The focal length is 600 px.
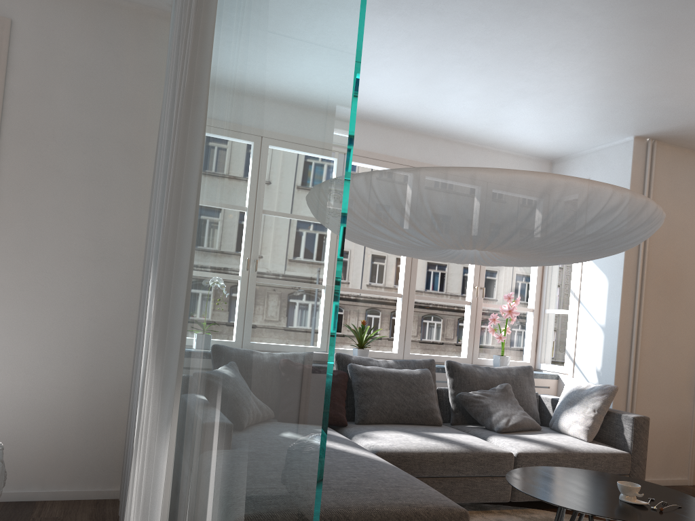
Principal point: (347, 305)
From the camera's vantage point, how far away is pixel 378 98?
14.6 ft

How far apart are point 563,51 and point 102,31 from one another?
2.62 m

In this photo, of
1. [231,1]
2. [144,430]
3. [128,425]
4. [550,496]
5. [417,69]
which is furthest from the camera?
[417,69]

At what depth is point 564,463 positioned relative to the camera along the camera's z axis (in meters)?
3.82

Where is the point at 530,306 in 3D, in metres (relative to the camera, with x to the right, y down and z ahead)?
(9.88, 0.04, 32.40)

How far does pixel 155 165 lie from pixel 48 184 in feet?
1.92

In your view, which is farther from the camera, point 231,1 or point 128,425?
point 128,425

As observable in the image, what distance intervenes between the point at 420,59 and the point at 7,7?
232 cm

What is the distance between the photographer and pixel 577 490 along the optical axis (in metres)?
2.63

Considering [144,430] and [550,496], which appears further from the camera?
[550,496]

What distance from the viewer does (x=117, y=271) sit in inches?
133

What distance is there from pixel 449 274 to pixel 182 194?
5299cm

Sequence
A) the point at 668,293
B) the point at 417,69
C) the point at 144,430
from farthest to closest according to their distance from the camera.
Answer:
the point at 668,293
the point at 417,69
the point at 144,430

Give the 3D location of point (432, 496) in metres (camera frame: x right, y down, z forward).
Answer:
(0.36, 0.80, 2.51)

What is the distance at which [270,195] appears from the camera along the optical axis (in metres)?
1.20

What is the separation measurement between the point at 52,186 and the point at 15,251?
399mm

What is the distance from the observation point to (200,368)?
1837 millimetres

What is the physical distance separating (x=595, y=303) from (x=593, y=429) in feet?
4.13

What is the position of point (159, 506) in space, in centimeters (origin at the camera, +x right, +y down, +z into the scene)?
(-55, 59, 176)

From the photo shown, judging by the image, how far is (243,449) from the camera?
3.95 feet

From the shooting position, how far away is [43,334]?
324cm

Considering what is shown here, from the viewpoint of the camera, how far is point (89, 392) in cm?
333

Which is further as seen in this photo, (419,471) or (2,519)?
(419,471)
